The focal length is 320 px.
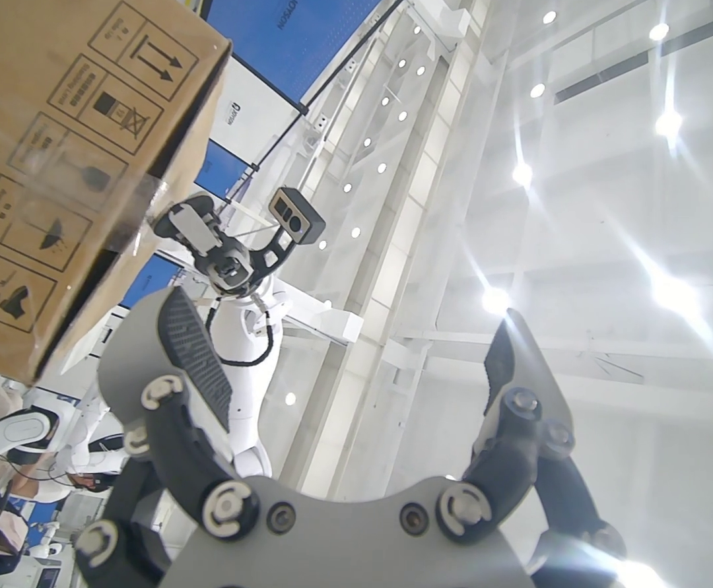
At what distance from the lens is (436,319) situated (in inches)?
241.48

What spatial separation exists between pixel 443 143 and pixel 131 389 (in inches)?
310.88

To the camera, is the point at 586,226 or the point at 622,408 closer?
the point at 622,408

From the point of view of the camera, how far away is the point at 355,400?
6.655 meters

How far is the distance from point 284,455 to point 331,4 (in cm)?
721.2

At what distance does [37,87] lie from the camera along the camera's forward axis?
0.477ft

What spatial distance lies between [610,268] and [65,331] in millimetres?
5485

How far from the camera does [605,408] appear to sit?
404.1cm

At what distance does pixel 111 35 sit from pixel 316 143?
735.0 cm

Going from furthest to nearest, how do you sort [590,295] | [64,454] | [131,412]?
[590,295], [64,454], [131,412]

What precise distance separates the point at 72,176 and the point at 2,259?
56mm

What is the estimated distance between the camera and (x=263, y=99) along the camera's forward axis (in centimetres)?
292.9

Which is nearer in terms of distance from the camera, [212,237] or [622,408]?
[212,237]

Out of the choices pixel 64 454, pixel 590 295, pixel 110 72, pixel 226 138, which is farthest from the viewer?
pixel 590 295

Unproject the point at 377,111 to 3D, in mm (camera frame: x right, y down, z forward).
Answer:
(493, -4363, 7482)

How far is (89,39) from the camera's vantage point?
0.153 m

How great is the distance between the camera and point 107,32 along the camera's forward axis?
15.6 cm

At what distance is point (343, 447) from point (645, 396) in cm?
507.8

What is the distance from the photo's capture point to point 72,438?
1.344m

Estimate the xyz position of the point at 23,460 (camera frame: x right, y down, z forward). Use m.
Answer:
(-1.656, 0.830, 1.399)

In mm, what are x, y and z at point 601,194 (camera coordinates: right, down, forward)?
(3539, -1441, 4489)

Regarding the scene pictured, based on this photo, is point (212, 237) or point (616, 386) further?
point (616, 386)

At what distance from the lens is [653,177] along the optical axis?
3.992 m
